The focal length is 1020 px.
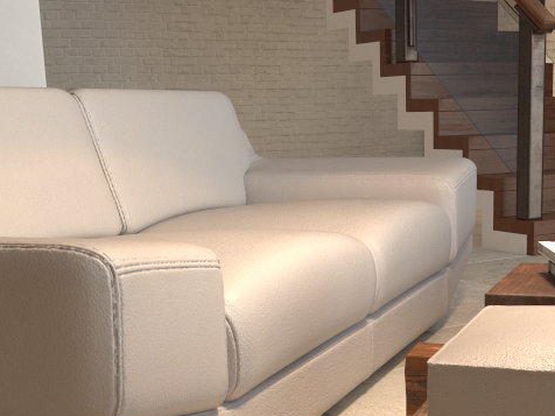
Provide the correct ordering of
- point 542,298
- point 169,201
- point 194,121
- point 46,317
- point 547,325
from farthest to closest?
point 194,121, point 169,201, point 542,298, point 46,317, point 547,325

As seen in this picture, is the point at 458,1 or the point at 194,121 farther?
the point at 458,1

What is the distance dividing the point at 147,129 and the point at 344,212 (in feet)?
2.11

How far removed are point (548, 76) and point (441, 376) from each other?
16.7 ft

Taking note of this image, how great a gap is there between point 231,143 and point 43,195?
1.06 metres

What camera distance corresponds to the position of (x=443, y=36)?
17.4ft

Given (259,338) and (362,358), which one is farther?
(362,358)

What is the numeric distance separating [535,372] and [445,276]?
6.79ft

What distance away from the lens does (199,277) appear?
1582 mm

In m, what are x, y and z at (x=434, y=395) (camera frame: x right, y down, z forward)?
(0.18, 0.21, 1.13)

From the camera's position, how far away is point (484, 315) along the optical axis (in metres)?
1.37

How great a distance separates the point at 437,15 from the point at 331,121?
16.9 ft

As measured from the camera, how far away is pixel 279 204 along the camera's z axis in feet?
9.42

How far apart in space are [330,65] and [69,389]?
9.24 meters

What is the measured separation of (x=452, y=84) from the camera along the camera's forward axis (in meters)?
5.26

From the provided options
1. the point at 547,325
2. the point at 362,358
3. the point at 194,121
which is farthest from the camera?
the point at 194,121

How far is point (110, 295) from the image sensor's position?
1363mm

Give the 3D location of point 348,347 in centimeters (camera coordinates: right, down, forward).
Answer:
(16, 32, 228)

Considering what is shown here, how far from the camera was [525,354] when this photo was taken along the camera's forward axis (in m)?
1.11

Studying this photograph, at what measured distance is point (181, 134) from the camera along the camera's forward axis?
308 cm

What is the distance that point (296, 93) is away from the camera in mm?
10275

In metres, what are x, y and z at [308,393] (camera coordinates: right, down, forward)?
(0.06, 0.38, 2.05)

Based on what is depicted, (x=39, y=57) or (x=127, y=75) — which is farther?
(x=127, y=75)
